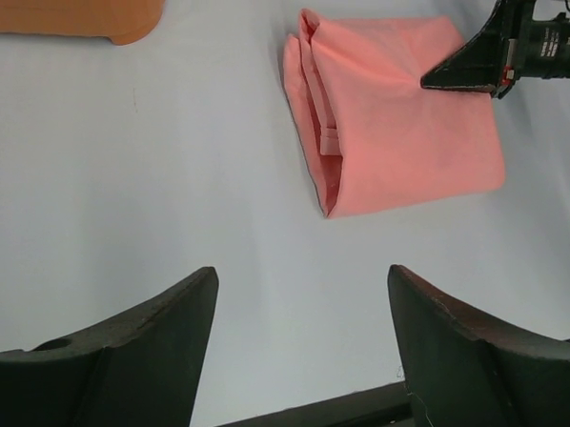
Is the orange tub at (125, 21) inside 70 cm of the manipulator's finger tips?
yes
